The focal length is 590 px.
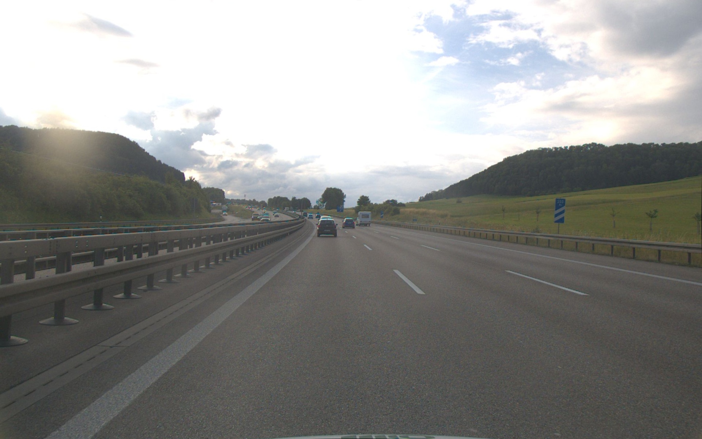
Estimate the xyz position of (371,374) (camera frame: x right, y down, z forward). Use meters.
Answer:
(0.15, 1.55, 6.09)

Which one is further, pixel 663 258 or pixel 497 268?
pixel 663 258

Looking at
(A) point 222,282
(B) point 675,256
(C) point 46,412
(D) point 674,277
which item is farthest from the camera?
(B) point 675,256

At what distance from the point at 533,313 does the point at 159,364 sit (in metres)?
6.53

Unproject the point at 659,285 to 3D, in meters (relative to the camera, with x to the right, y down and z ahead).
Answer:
(7.59, 1.68, 14.83)

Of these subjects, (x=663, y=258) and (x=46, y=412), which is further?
(x=663, y=258)

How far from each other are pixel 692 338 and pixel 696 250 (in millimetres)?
15035

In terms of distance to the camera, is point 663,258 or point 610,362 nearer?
point 610,362

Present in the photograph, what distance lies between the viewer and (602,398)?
208 inches

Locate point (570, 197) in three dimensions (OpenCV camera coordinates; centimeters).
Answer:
(1338, -110, 3693)

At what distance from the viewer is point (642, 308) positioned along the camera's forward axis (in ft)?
36.1

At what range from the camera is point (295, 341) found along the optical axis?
7722 millimetres

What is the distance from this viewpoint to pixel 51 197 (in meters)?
56.8

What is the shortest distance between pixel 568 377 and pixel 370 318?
411cm

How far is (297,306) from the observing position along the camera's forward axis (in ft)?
35.4

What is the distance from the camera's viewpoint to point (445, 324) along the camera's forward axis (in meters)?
9.16

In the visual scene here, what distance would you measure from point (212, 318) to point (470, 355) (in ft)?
14.1

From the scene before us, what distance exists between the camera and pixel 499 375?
6.05 metres

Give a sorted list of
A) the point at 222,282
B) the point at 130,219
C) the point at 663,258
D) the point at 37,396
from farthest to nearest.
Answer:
1. the point at 130,219
2. the point at 663,258
3. the point at 222,282
4. the point at 37,396

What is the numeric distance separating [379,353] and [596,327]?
3787 millimetres

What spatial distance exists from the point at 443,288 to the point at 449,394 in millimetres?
8802

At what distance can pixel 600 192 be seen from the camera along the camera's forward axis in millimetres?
36443

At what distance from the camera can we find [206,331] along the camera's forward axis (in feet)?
27.2
